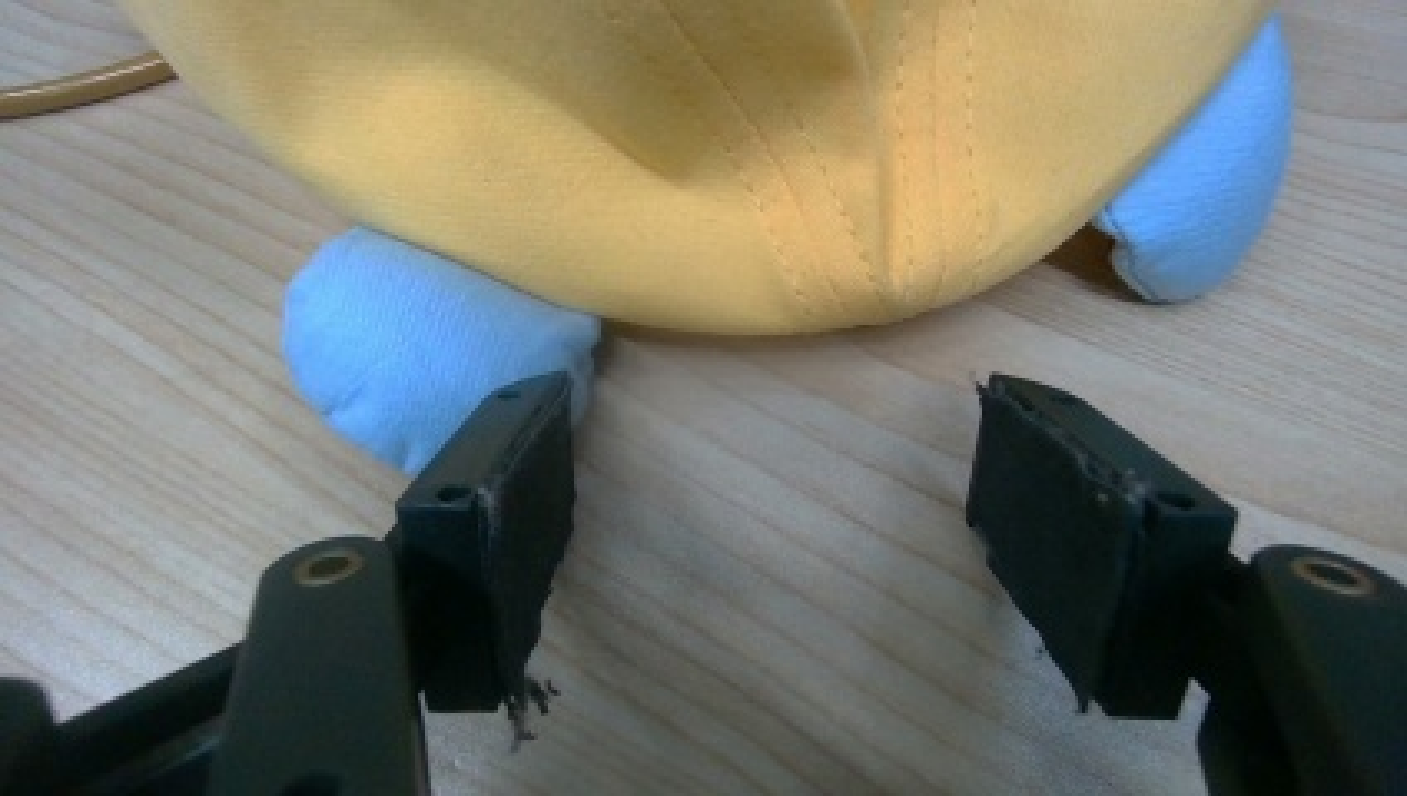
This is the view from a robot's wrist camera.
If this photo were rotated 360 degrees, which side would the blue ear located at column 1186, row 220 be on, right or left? right
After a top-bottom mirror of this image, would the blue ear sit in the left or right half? right
